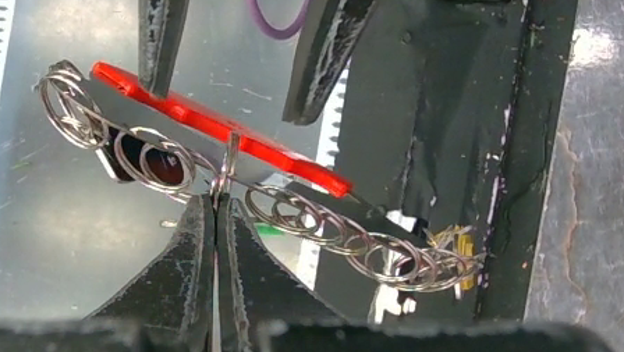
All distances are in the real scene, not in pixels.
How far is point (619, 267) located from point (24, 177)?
49.1 cm

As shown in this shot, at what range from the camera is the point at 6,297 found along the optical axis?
55.6 centimetres

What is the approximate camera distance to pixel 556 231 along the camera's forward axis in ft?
1.361

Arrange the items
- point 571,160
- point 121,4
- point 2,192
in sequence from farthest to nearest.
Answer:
point 2,192 → point 121,4 → point 571,160

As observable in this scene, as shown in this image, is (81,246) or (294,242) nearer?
(294,242)

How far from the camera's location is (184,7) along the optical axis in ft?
0.327

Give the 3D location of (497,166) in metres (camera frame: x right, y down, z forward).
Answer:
(0.123, -0.007, 0.427)

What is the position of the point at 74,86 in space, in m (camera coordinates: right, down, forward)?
(-0.066, -0.025, 0.158)

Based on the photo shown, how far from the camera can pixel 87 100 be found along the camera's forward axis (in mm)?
157

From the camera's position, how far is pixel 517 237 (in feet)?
1.422

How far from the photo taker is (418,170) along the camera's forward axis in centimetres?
44.0

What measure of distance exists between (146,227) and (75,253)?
8.2cm

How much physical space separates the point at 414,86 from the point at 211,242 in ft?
1.150

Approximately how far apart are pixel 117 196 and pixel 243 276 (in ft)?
1.490

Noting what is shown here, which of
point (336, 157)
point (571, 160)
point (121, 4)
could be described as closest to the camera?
point (571, 160)

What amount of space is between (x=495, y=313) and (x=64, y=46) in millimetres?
428

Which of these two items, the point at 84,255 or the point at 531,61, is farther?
the point at 84,255

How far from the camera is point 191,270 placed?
9.6 cm

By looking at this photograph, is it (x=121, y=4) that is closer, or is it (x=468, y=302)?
(x=468, y=302)

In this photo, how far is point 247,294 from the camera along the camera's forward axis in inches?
3.43

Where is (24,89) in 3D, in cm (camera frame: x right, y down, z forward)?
(-28.2, -8.4, 55.1)

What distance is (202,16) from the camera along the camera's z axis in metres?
0.494

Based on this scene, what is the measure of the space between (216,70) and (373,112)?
5.34 inches
